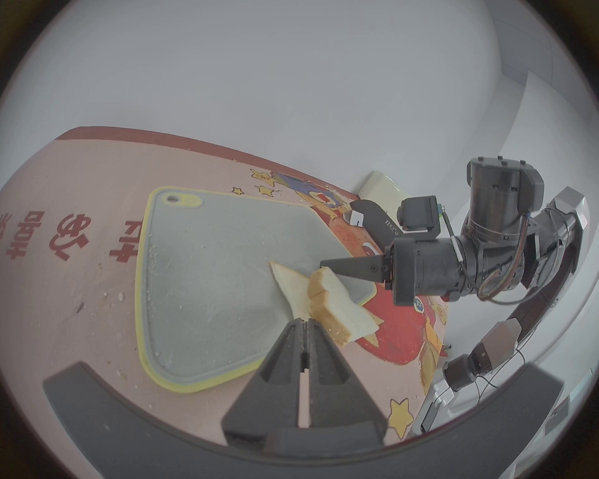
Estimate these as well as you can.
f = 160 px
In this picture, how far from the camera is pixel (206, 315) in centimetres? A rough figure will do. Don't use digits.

nine centimetres

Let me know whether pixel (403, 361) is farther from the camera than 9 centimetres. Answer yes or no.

yes

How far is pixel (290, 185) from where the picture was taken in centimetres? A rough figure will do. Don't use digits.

thirty-eight centimetres

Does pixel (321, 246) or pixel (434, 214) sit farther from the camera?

pixel (321, 246)

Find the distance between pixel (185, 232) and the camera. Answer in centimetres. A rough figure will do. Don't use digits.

thirteen centimetres

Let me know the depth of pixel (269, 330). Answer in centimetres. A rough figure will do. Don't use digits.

eleven centimetres

